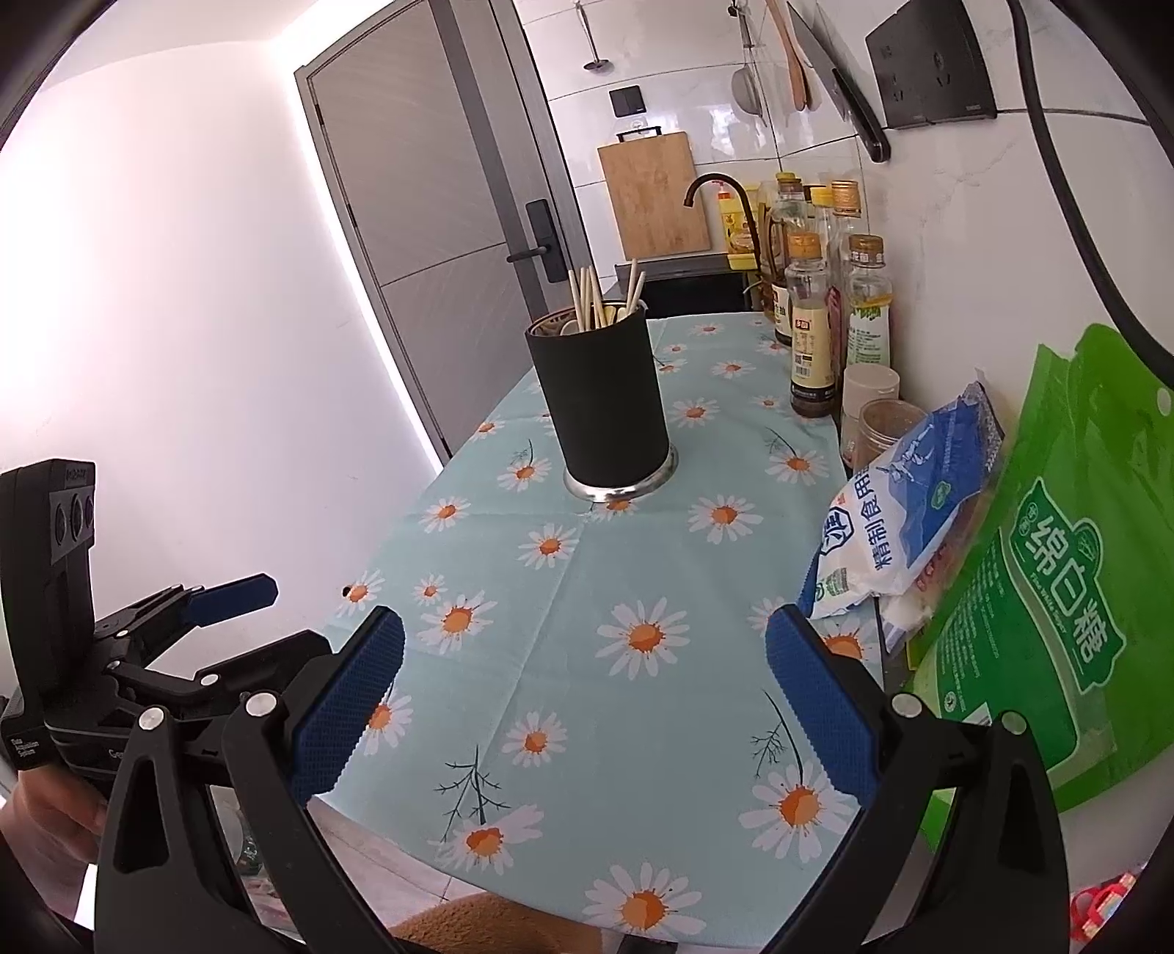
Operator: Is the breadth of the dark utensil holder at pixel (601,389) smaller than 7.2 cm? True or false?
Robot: False
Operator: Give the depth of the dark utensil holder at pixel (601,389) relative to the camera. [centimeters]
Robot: Approximately 37.2 cm
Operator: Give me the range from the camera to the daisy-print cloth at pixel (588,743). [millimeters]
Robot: Approximately 246 mm
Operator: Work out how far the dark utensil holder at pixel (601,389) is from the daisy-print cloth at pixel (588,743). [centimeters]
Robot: Approximately 27.1 cm
